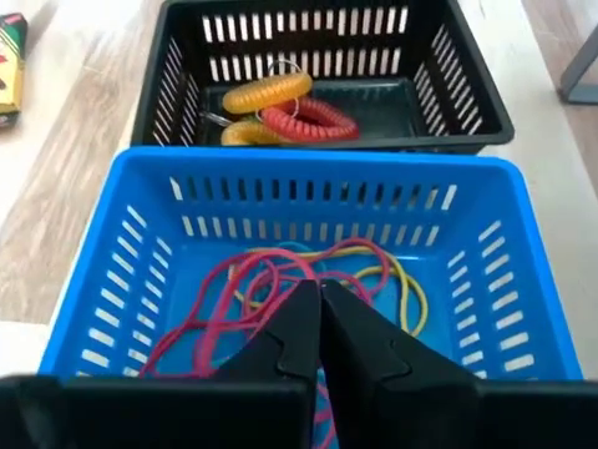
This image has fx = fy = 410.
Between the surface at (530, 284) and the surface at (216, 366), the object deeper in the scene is the surface at (216, 366).
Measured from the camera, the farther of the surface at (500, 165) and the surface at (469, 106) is the surface at (469, 106).
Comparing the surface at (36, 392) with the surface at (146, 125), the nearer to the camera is the surface at (36, 392).
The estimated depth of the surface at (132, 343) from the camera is 15.4 centimetres.
